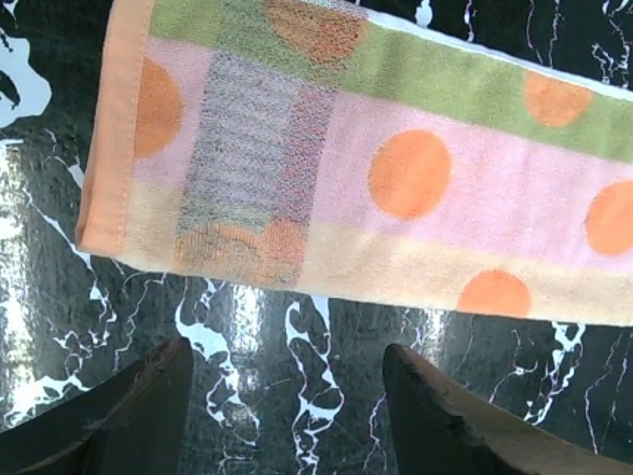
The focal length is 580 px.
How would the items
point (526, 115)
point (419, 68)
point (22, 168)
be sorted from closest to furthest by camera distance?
point (22, 168) → point (419, 68) → point (526, 115)

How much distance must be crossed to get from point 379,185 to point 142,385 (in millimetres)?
192

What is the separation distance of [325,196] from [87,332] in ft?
0.417

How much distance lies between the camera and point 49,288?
0.824 feet

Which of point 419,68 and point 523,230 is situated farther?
point 523,230

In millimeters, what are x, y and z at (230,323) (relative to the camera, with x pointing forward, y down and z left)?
(281, 43, 42)

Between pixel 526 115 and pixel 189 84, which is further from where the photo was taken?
pixel 526 115

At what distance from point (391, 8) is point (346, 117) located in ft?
0.185

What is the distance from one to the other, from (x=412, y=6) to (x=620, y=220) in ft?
0.555

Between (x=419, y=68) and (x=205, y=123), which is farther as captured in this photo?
(x=419, y=68)

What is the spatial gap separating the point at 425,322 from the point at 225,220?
0.130m

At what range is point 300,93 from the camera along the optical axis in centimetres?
25.8

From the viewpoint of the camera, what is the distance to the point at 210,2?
24.1 cm

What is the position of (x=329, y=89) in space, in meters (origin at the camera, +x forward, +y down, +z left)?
(0.262, -0.066, -0.006)

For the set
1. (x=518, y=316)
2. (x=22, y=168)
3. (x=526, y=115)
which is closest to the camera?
(x=22, y=168)

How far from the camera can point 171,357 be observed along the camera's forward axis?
0.407 ft

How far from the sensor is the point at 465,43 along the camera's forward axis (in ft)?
0.929

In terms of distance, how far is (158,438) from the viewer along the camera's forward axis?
10.9cm

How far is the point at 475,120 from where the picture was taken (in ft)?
0.946

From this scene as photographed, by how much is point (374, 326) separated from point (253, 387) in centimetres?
7.1

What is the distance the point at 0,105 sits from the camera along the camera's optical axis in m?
0.231

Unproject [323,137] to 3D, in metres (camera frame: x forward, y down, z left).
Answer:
(0.266, -0.045, -0.003)

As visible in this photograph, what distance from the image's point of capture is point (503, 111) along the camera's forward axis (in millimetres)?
293
